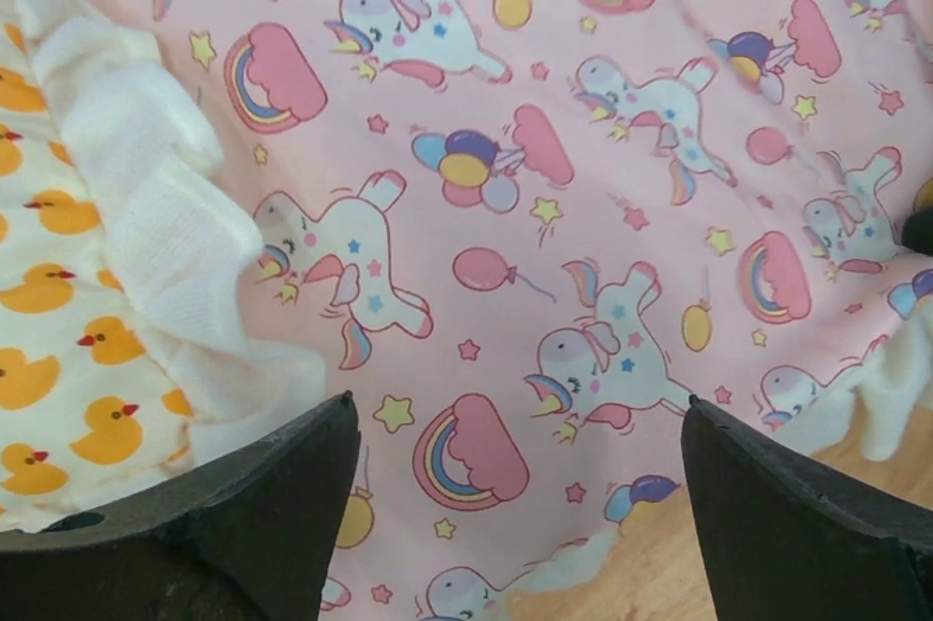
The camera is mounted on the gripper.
Question: left or right of the jaws: the frilled pillow at column 9, row 279
Tell me briefly.
Answer: Confirmed: left.

Question: i need the depth for the frilled pillow at column 9, row 279
[centimetres] Tell me briefly.
Answer: 15.0 centimetres.

